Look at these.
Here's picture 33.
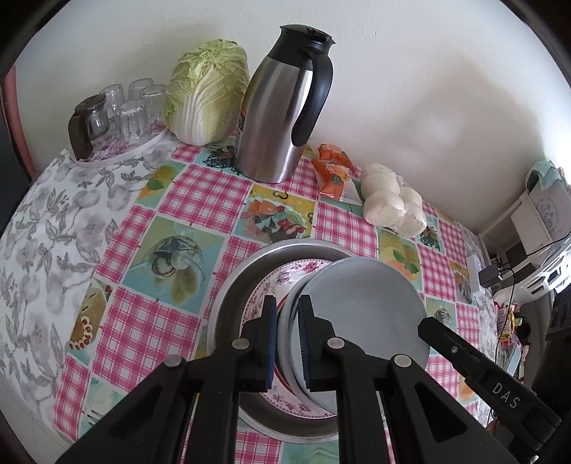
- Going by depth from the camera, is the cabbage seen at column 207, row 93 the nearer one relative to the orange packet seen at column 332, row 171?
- yes
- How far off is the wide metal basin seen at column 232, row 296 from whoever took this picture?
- Maybe 0.203 metres.
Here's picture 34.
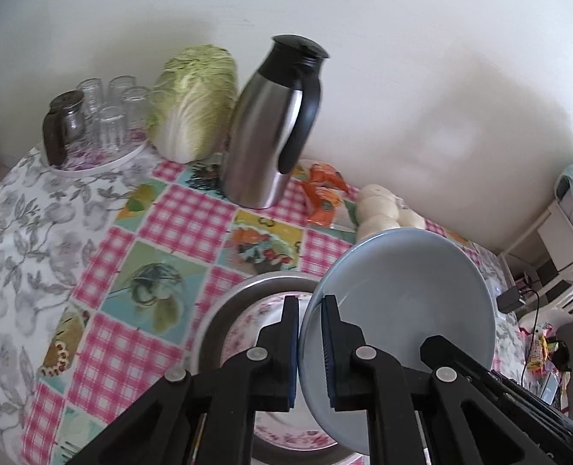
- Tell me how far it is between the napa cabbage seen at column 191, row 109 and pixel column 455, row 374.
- Best guess: 0.408 metres.
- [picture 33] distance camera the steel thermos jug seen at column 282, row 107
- The steel thermos jug seen at column 282, row 107 sits about 0.269 metres away.
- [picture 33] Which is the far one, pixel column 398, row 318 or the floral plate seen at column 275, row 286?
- The floral plate seen at column 275, row 286 sits farther back.
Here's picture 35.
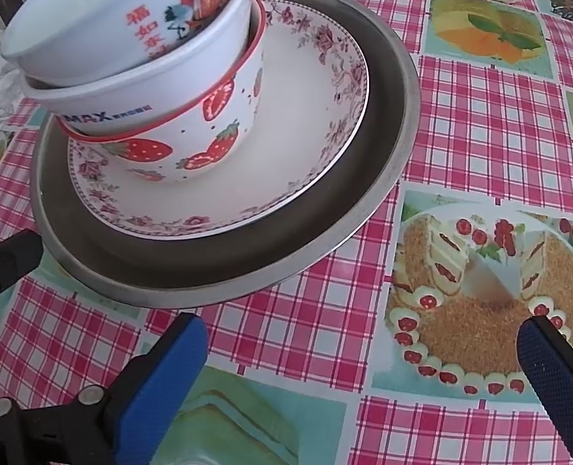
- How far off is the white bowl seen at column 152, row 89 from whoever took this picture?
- Approximately 0.117 metres.
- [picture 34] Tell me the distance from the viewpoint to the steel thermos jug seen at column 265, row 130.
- 0.342 metres, roughly.
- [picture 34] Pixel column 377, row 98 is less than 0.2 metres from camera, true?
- no
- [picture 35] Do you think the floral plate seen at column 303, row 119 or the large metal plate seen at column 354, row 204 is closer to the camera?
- The large metal plate, I think.
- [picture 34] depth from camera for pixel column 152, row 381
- 0.231 metres from the camera.
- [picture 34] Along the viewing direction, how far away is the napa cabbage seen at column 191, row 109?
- It's about 0.340 metres away.
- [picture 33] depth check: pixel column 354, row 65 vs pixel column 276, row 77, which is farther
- Probably pixel column 354, row 65.
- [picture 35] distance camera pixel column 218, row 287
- Its depth is about 0.143 metres.
